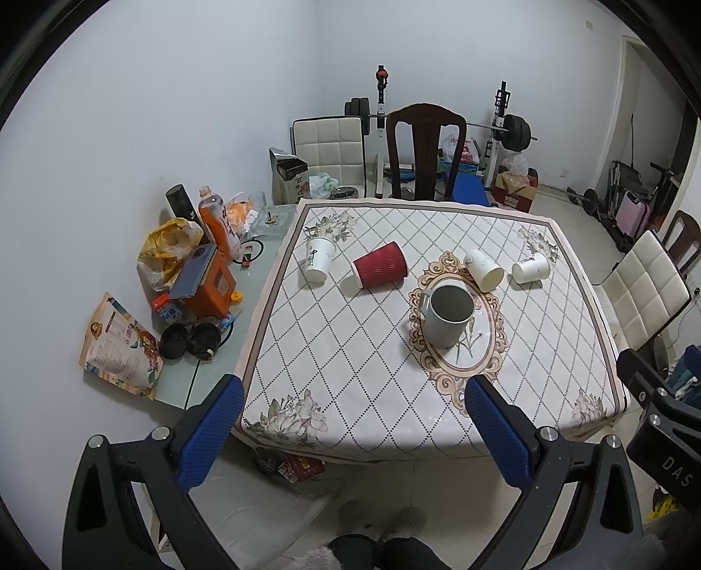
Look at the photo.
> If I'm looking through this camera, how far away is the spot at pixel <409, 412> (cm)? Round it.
Its depth is about 43 cm.
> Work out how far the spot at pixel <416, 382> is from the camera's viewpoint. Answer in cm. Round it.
46 cm from the camera.
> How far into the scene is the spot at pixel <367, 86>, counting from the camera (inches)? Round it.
Estimated at 66 in.
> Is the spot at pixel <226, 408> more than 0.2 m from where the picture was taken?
no
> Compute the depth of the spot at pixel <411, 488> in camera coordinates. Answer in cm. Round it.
Around 87 cm.
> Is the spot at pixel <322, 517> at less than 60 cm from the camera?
no
